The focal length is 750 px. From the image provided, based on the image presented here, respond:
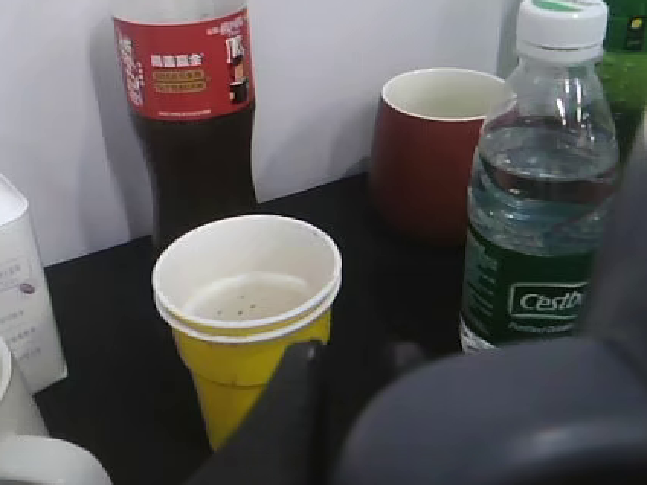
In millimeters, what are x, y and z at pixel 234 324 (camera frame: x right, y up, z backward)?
(-30, -27, -253)

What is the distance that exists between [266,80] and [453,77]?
0.110 m

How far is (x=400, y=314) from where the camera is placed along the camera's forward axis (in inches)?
14.48

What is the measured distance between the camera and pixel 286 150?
455mm

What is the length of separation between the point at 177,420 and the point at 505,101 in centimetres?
18.5

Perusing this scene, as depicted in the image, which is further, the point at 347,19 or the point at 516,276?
the point at 347,19

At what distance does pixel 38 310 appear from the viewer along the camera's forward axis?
321mm

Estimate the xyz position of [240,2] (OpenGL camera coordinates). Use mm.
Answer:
(-36, 103, -317)

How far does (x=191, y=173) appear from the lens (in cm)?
34.1

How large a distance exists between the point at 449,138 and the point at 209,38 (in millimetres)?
136

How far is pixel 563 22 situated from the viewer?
0.252 metres

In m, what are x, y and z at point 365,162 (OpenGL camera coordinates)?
(0.028, 0.053, -0.489)

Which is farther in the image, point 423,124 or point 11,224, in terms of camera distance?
point 423,124

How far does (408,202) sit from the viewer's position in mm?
404

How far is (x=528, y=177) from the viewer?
274 mm

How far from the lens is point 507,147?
0.276 metres

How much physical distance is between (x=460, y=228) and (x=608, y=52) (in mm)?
137

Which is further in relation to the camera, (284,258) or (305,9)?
(305,9)

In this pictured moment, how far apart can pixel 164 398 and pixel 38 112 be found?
0.540 feet

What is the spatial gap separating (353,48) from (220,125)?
0.486 ft

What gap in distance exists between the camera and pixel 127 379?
0.340m
